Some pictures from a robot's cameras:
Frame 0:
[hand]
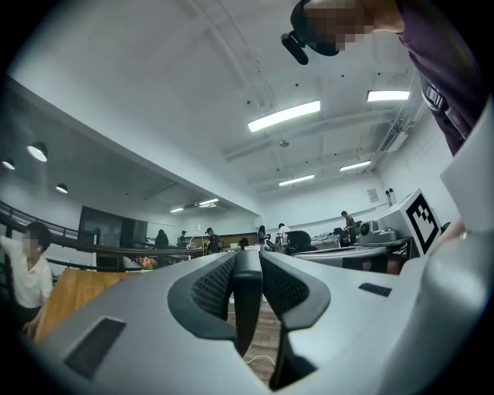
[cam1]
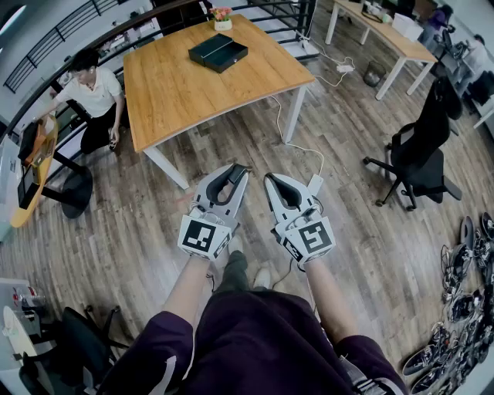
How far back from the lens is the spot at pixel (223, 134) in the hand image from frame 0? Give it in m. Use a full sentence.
The camera sees the spot at pixel (223, 134) in the hand image from frame 0 at a depth of 3.02 m.
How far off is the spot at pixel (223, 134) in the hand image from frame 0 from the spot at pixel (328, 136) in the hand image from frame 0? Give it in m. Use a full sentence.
The distance from the spot at pixel (328, 136) in the hand image from frame 0 to the spot at pixel (223, 134) in the hand image from frame 0 is 3.20 m.
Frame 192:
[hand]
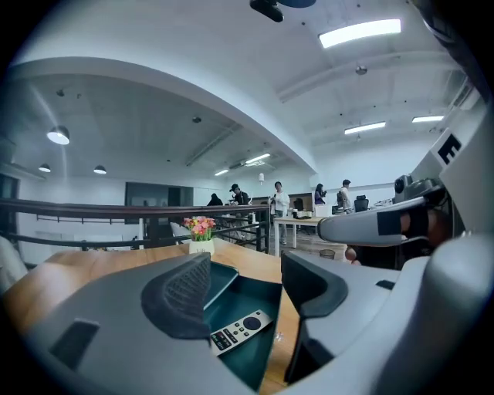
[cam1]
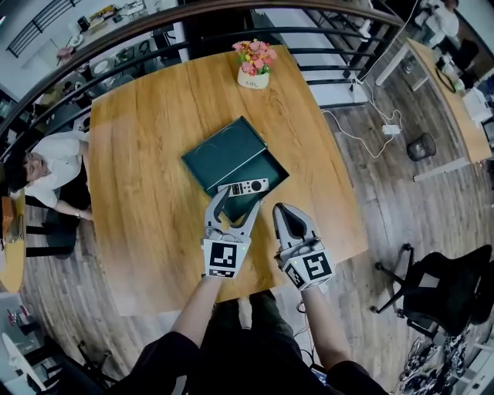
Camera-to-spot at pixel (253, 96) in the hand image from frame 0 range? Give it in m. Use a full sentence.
The z-distance from the camera to the spot at pixel (253, 96) in the hand image from frame 0 is 2.14 m.
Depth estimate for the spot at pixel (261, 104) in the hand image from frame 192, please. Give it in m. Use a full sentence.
Relative to the camera, the spot at pixel (261, 104) in the hand image from frame 192 sits at a depth of 1.84 m.
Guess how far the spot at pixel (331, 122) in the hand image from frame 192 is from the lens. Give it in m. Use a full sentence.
The z-distance from the camera to the spot at pixel (331, 122) in the hand image from frame 192 is 3.01 m.
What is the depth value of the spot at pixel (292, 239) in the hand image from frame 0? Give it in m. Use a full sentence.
The spot at pixel (292, 239) in the hand image from frame 0 sits 1.21 m from the camera.
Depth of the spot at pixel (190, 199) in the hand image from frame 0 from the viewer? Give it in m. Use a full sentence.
The distance from the camera to the spot at pixel (190, 199) in the hand image from frame 0 is 6.32 m.
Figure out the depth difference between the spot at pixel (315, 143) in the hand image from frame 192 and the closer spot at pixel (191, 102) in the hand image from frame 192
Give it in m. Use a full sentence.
How much farther the spot at pixel (315, 143) in the hand image from frame 192 is than the spot at pixel (191, 102) in the hand image from frame 192 from the camera: 1.76 m.
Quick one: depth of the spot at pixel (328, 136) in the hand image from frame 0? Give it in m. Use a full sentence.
The range from the camera to the spot at pixel (328, 136) in the hand image from frame 0 is 3.00 m.
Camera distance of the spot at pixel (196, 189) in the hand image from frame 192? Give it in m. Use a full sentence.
In camera coordinates, the spot at pixel (196, 189) in the hand image from frame 192 has a depth of 6.70 m.
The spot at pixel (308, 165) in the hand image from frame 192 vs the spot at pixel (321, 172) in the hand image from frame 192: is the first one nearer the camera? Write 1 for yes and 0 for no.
1
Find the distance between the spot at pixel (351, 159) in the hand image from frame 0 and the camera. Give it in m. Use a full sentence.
Looking through the camera, the spot at pixel (351, 159) in the hand image from frame 0 is about 3.55 m away.
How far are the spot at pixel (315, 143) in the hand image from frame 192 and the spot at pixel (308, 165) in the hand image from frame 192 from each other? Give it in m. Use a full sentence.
Measured point to point, the spot at pixel (315, 143) in the hand image from frame 192 and the spot at pixel (308, 165) in the hand image from frame 192 are 1.44 m apart.
